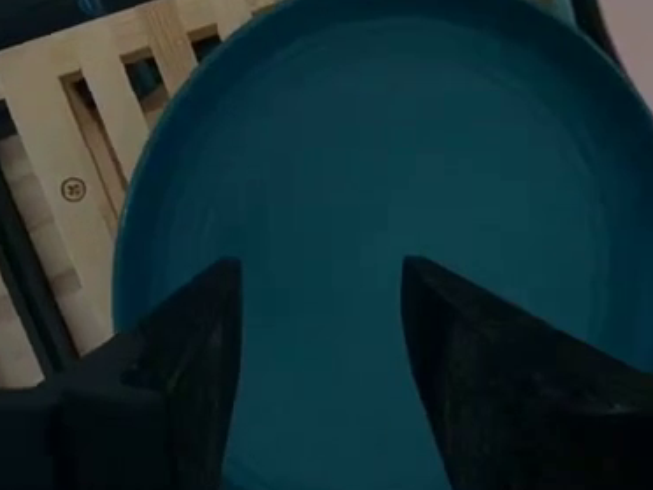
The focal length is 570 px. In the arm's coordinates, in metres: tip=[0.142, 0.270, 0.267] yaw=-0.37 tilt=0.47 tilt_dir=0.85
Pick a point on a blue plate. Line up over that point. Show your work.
Blue plate: at (406, 122)
Spot straight below the gripper: (273, 269)
Error right in the image ≈ 0.046 m
Error up in the image ≈ 0.050 m
Image right, in the arm's axes = (cos(yaw), sin(yaw)) = (cos(-0.37), sin(-0.37)) = (0.932, -0.362)
Image up, in the arm's axes = (-sin(yaw), cos(yaw)) = (0.362, 0.932)
Move = error right · image right + error up · image up = 0.046 · (0.932, -0.362) + 0.050 · (0.362, 0.932) = (0.061, 0.030) m
Target = tip + move = (0.142, 0.270) + (0.061, 0.030) = (0.203, 0.300) m
Distance to move = √(0.061² + 0.030²) = 0.068 m
Lined up already (within 0.02 m)? 0.068 ≥ 0.02, so no
